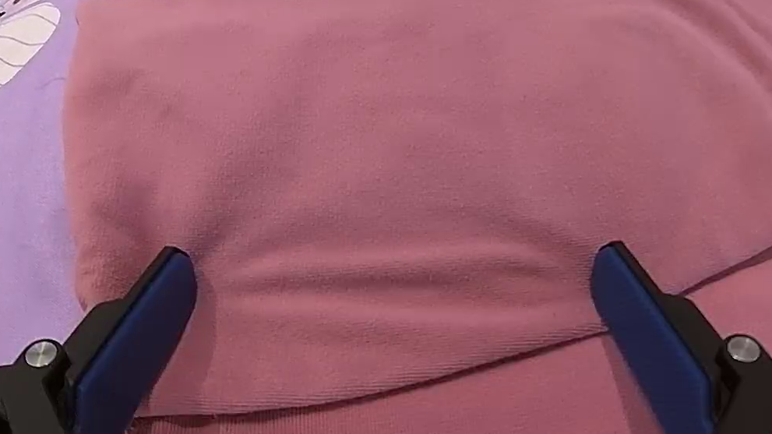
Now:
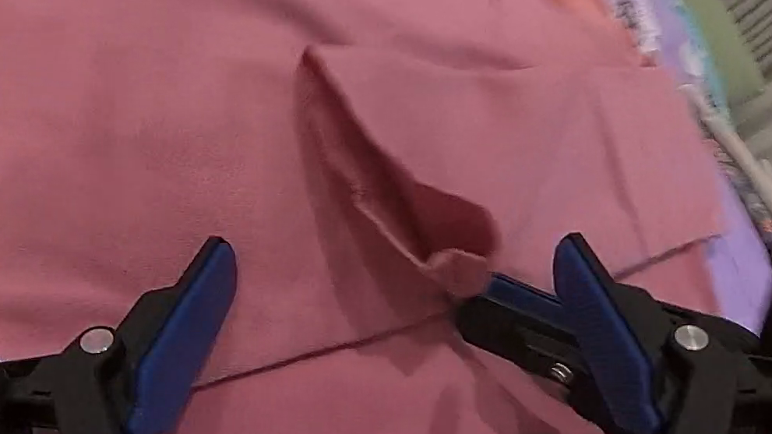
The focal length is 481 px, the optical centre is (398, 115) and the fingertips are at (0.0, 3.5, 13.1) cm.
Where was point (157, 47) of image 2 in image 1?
[517, 22]
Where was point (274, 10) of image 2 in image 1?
out of view
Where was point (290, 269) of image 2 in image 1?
[685, 194]
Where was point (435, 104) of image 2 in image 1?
[764, 24]
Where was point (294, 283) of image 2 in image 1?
[689, 207]
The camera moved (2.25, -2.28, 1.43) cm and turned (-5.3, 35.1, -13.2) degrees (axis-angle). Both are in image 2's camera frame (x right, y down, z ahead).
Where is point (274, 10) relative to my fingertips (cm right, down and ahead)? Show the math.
In image 1: out of view, so can't triangulate
Depth ≈ 15.3 cm
Right of the camera ≈ -4.1 cm
Down from the camera ≈ -3.5 cm
Offset = (right, down, depth) - fingertips = (-4.1, -3.5, 15.3) - (0.0, 3.5, 13.1) = (-4.1, -7.0, 2.2) cm
Between the fingers? no
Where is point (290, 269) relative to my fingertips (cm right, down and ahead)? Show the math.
In image 1: (685, 194)
Lens distortion: large, but it mostly cancels out here
Corrected for the turn = (685, 194) rotated by (5.3, -35.1, 13.2) degrees = (346, 163)
Parallax in y = 163 - 269 = -106 px
Pixels from centre = 163 - 115 = 48 px
Depth = (focal length · move down - pixels from centre · move ahead) / parallax = (481 · (-2.28) - 48 · 1.43) / (-106) = (-1096.68 - 68.64) / (-106) = -1165.32 / (-106) = 11.0 cm
Right of the camera ≈ -2.6 cm
Down from the camera ≈ 3.7 cm
Offset = (right, down, depth) - fingertips = (-2.6, 3.7, 11.0) - (0.0, 3.5, 13.1) = (-2.6, 0.2, -2.1) cm
Between the fingers? maybe
